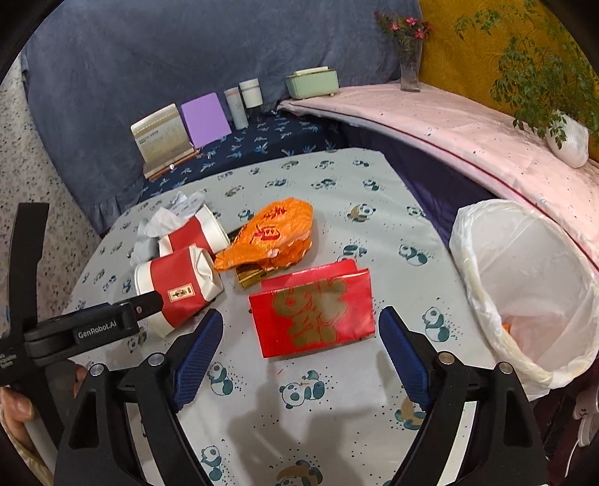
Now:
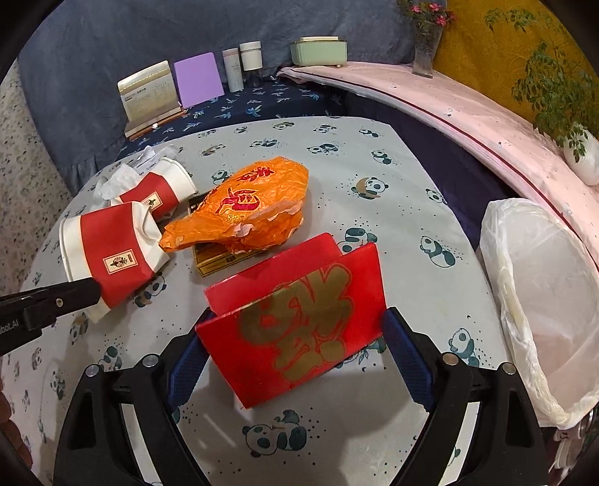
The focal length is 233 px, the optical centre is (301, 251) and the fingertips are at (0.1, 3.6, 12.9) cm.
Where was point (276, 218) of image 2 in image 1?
[293, 244]
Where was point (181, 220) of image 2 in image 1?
[226, 250]
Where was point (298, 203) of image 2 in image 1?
[306, 232]
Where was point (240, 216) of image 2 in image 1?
[267, 244]
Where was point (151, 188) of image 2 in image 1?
[194, 230]
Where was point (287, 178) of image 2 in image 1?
[297, 214]
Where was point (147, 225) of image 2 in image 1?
[199, 264]
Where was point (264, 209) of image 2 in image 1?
[284, 238]
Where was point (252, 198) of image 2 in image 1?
[275, 231]
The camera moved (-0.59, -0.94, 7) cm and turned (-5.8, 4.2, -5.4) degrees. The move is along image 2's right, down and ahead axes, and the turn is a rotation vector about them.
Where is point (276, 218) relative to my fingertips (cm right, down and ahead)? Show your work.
In image 1: (293, 244)
Lens distortion: small
Corrected for the turn = (293, 244) rotated by (5.8, -4.2, 5.4) degrees = (278, 219)
Parallax in x = 278 - 276 = 2 px, too small to triangulate
Depth by eye ~ 14.8 cm
Right of the camera = (x - centre x) * depth / focal length = (276 - 301) * 14.8 / 233 = -1.6 cm
Down from the camera = (y - centre y) * depth / focal length = (218 - 251) * 14.8 / 233 = -2.1 cm
From the fingertips = (right, down, depth) - fingertips = (-1.6, -2.1, 14.8) - (0.1, 3.6, 12.9) = (-1.7, -5.7, 1.9) cm
Would closing now pinch that exact spot? no
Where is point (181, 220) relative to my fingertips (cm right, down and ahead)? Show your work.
In image 1: (226, 250)
Lens distortion: too large to triangulate
Depth by eye ~ 14.0 cm
Right of the camera ~ -8.0 cm
Down from the camera ~ -2.1 cm
From the fingertips = (right, down, depth) - fingertips = (-8.0, -2.1, 14.0) - (0.1, 3.6, 12.9) = (-8.1, -5.7, 1.1) cm
Would closing now pinch that exact spot? no
